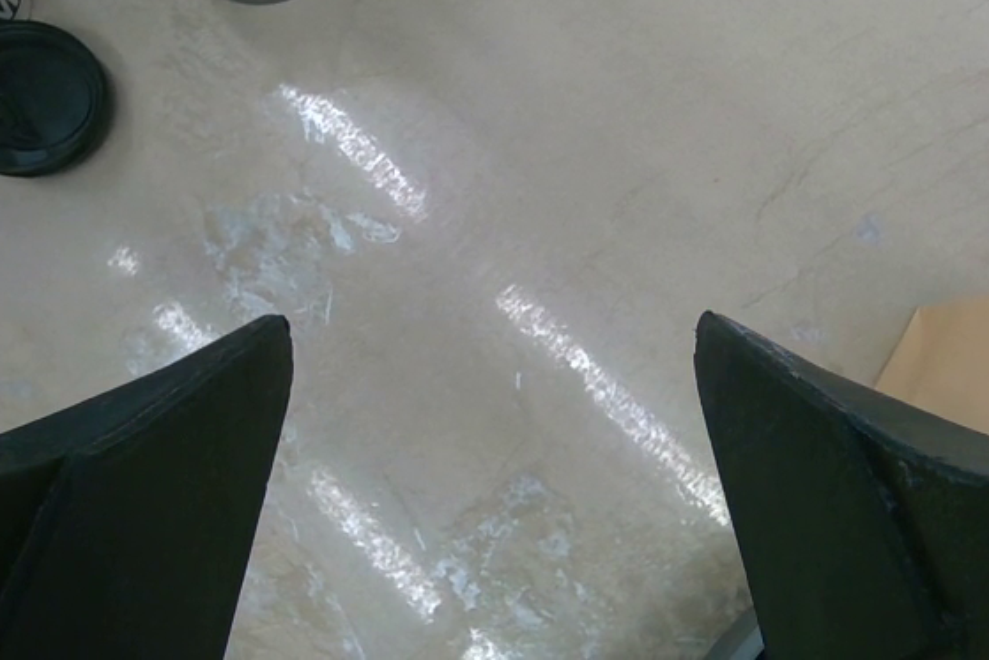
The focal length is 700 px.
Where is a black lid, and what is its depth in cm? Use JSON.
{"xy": [15, 94], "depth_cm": 40.5}
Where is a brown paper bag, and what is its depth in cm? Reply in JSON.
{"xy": [970, 360], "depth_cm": 30.7}
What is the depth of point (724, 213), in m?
0.397
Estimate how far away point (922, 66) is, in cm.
40.9
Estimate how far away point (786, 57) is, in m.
0.412
